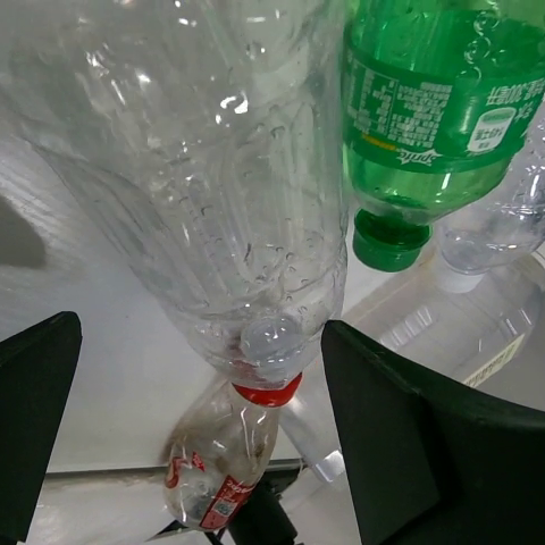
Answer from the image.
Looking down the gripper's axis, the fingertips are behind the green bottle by 1.3 inches.
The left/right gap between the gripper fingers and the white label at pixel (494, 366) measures 7.5 inches to the right.
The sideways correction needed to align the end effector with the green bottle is 2.6 inches to the right.
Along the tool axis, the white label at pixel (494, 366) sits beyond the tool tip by 2.4 inches.
